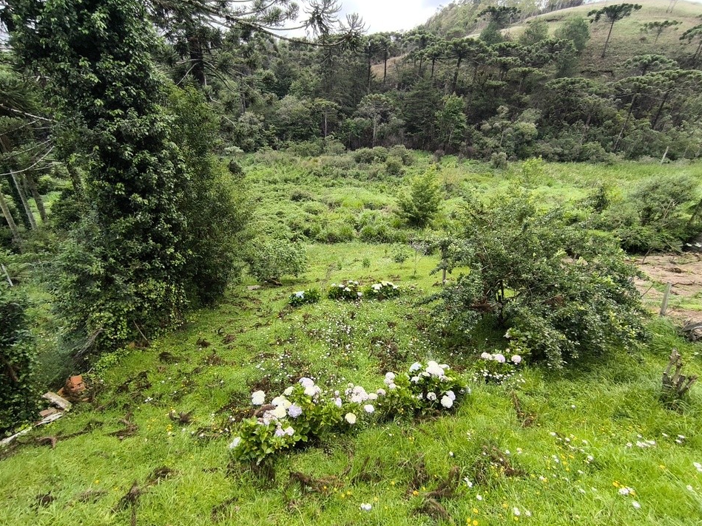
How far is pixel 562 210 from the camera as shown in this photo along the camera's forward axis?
5320mm

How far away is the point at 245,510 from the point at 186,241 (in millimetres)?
5331

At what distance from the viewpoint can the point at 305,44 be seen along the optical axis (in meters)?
7.15

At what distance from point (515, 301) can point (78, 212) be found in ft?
28.9

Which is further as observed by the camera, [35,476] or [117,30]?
[117,30]

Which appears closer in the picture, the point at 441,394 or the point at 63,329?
the point at 441,394

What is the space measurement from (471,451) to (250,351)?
14.1 ft

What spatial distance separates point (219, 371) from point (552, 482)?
15.4 feet

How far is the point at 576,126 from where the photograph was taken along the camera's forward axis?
119 feet

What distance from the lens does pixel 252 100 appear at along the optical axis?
33.0 feet

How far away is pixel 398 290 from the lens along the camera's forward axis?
27.1 feet

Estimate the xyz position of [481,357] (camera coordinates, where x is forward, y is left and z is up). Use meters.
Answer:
(4.50, -1.91, -1.38)

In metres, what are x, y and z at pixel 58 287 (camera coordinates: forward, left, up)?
(5.26, 4.99, -0.41)

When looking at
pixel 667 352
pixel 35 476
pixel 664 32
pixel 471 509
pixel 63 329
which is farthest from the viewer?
pixel 664 32

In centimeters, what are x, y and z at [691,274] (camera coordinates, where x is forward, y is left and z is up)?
(821, -910, -31)

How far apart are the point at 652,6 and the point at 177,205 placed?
115038mm

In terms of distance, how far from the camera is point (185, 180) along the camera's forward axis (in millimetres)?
6378

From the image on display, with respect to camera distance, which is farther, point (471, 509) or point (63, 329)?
point (63, 329)

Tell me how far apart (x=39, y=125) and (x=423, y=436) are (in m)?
14.6

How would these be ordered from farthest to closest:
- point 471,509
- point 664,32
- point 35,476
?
1. point 664,32
2. point 35,476
3. point 471,509

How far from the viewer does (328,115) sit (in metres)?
40.9

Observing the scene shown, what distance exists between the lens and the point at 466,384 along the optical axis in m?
3.73

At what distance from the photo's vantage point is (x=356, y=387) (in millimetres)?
3572
